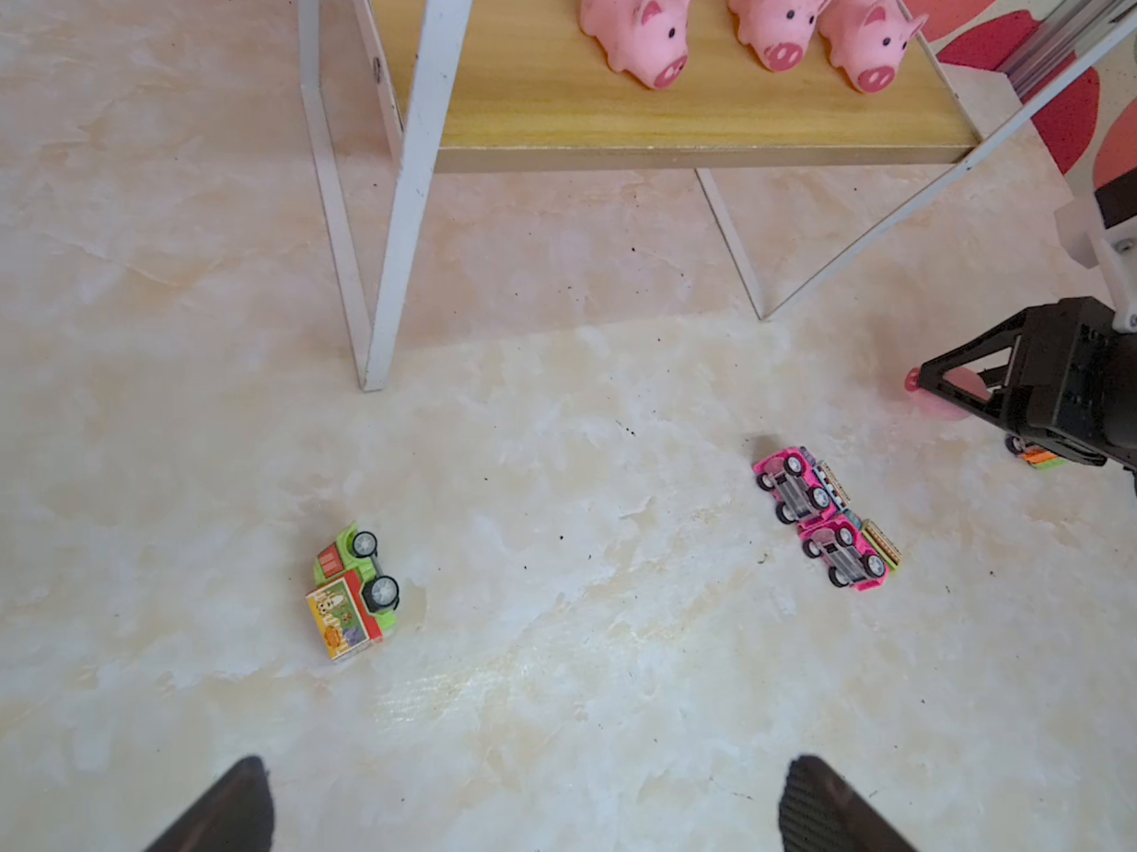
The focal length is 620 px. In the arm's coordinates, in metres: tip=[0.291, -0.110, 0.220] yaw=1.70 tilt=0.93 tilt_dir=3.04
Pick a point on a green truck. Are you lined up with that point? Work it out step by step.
Green truck: pixel (354, 593)
Where the gripper would land if lowered vertically: (393, 750)
Offset right in the picture ≈ -0.025 m
Offset up in the picture ≈ 0.059 m
Picture right, in the arm's axes = (cos(yaw), sin(yaw)) = (cos(1.70), sin(1.70)) = (-0.129, 0.992)
Picture up, in the arm's axes = (-sin(yaw), cos(yaw)) = (-0.992, -0.129)
Move = offset right × picture right + offset up × picture up = -0.025 × (-0.129, 0.992) + 0.059 × (-0.992, -0.129) = (-0.055, -0.032) m
Target = tip + move = (0.291, -0.110) + (-0.055, -0.032) = (0.236, -0.142) m
Length of the move = √((-0.055)² + (-0.032)²) = 0.064 m
Lined up (within 0.02 m)? 0.064 ≥ 0.02, so no
